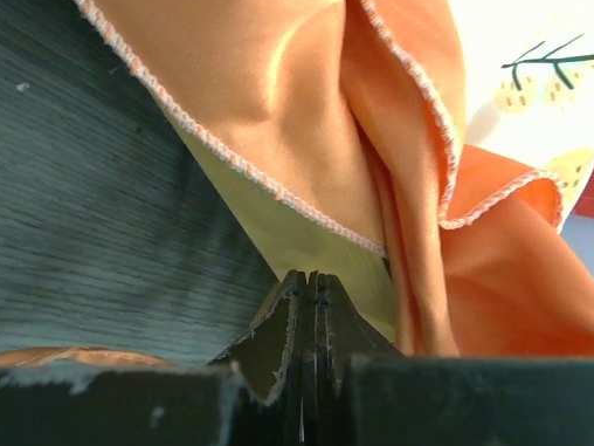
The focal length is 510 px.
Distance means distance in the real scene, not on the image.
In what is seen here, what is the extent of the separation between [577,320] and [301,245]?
77 millimetres

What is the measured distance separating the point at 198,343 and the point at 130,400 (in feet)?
0.650

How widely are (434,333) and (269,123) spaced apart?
0.068 m

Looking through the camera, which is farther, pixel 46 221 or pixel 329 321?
pixel 46 221

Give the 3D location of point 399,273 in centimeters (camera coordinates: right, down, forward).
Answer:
(2.6, 1.3, 12.7)

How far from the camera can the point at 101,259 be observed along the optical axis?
0.179 metres

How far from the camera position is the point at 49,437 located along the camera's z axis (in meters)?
0.032

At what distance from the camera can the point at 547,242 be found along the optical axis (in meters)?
0.129

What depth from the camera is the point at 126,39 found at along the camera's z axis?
0.095m

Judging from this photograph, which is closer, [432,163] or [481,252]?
[432,163]

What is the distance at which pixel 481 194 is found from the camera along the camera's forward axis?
0.129m

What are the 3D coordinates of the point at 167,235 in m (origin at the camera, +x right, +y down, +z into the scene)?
(-0.051, 0.005, 0.202)

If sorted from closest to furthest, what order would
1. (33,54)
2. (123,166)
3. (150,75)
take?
(150,75), (33,54), (123,166)

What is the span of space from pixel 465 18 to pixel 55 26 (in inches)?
4.68

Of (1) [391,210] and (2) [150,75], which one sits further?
(1) [391,210]

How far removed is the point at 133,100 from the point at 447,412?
0.562 ft

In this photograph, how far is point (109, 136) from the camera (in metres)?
0.175

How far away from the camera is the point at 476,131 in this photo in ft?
0.472

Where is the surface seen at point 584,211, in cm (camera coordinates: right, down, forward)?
(46.2, -1.9, 78.5)

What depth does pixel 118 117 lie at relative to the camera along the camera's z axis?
0.176 meters

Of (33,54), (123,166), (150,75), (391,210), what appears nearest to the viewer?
(150,75)

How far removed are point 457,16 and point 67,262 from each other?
5.48 inches

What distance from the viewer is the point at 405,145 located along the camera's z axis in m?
0.110
